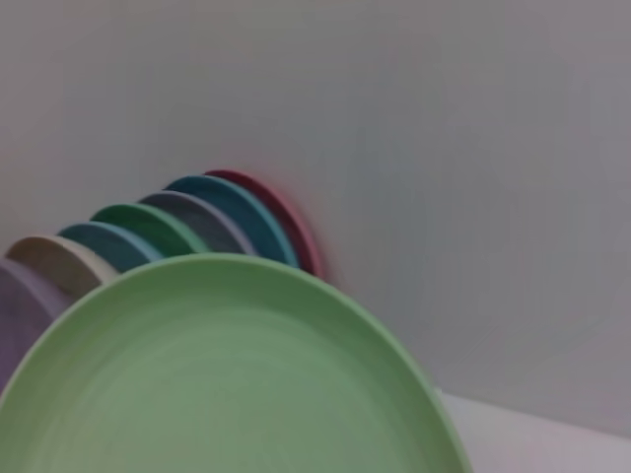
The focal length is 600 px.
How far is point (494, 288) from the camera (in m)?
0.44
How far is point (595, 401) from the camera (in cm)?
43.0
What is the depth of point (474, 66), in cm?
39.0
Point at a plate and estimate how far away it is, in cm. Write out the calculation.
Location: (270, 241)
Opposite edges: (186, 176), (293, 250)
Size in the image = √((293 − 186)² + (250 − 176)²) = 130 px
True size ≈ 10.4 cm
Depth = focal length × true size / size in the image = 600 × 10.4 / 130 = 48.0 cm
